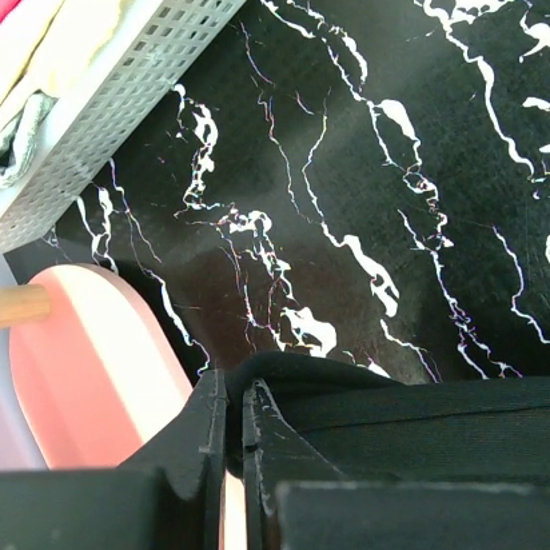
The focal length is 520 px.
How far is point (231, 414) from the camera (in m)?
0.115
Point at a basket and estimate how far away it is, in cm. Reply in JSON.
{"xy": [164, 32], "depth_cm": 26.5}
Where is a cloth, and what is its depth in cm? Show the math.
Pixel: (16, 150)
Edge pixels: (0, 188), (37, 93)
Size in the image = sqrt((37 - 0)^2 + (188 - 93)^2) = 102 px
Real size: about 5.0 cm
Depth = focal length * real size / size in the image = 520 * 5.0 / 102 = 25.5 cm
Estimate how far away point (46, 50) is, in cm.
23.8
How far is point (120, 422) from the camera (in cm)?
38.9
